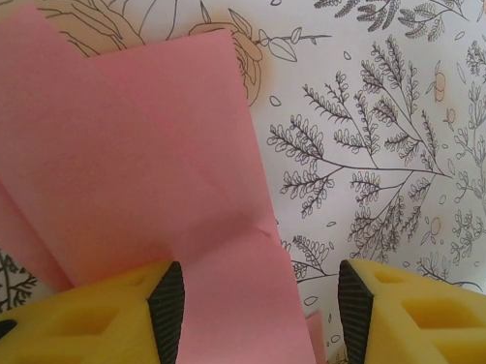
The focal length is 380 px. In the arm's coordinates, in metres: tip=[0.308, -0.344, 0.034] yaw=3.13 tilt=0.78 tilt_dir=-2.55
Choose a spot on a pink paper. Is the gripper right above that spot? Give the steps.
Pink paper: at (136, 158)
Spot straight below the gripper: (224, 258)
Error right in the picture ≈ -0.024 m
Error up in the picture ≈ 0.031 m
Picture right, in the arm's axes = (cos(yaw), sin(yaw)) = (cos(3.13), sin(3.13)) = (-1.000, 0.012)
Picture up, in the arm's axes = (-sin(yaw), cos(yaw)) = (-0.012, -1.000)
Move = error right × picture right + error up × picture up = -0.024 × (-1.000, 0.012) + 0.031 × (-0.012, -1.000) = (0.024, -0.031) m
Target = tip + move = (0.308, -0.344) + (0.024, -0.031) = (0.332, -0.375) m
Length of the move = √(0.024² + (-0.031)²) = 0.039 m
Lined up (within 0.02 m)? 0.039 ≥ 0.02, so no
